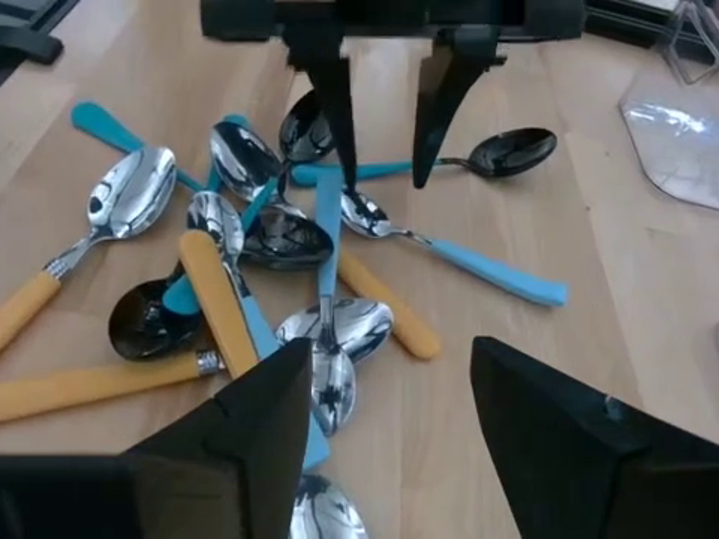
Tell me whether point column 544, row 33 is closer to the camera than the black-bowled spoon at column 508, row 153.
yep
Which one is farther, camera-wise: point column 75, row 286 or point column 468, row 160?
point column 468, row 160
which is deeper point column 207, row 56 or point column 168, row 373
point column 207, row 56
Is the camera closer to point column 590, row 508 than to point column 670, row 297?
yep
